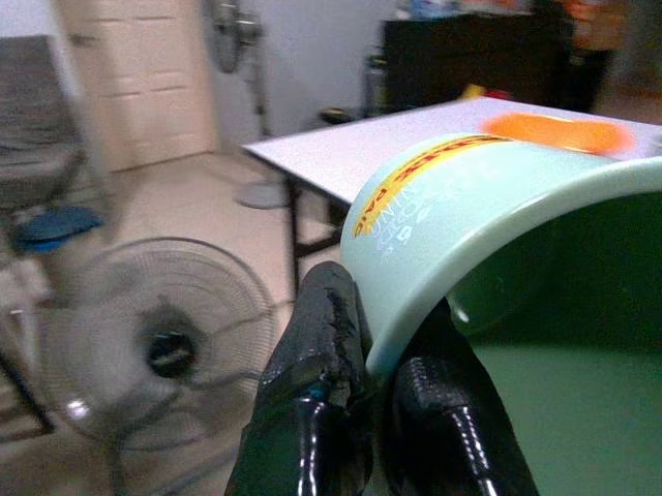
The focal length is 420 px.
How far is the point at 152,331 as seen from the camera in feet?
2.532

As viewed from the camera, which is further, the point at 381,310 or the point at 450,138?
the point at 450,138

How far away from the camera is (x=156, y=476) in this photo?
86.0 centimetres

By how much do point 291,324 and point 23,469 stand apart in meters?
1.121

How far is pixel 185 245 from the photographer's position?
79.1 centimetres

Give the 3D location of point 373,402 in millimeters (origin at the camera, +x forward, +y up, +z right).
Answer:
(66, -25, 7)

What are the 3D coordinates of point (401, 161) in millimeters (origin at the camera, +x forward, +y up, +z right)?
(103, 21, 17)

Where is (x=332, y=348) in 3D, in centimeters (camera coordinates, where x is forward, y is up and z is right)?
(6.0, -1.5, 0.0)

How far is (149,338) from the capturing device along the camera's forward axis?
77.1 cm

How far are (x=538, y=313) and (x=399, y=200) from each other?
0.234 feet

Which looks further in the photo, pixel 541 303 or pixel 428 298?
pixel 541 303

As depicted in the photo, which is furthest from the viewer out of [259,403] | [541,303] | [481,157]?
[541,303]

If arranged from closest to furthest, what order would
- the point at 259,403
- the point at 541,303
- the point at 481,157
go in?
the point at 259,403, the point at 481,157, the point at 541,303

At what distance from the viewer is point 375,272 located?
0.261 ft

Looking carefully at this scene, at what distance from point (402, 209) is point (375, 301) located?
0.023 m

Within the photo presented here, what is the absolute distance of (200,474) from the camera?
859 mm

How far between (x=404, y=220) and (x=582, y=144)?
693 millimetres

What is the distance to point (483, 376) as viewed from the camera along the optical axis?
59 millimetres

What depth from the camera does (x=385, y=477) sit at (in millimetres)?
69

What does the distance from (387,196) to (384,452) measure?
0.052 metres

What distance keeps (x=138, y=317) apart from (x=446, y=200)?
800mm

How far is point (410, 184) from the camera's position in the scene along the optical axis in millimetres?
91

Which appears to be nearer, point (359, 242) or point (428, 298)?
point (428, 298)
